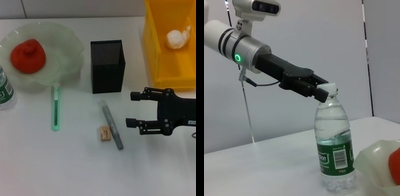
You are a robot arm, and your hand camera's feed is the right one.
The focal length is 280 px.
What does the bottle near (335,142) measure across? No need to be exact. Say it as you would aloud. six centimetres
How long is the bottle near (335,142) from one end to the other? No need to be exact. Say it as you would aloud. eighteen centimetres
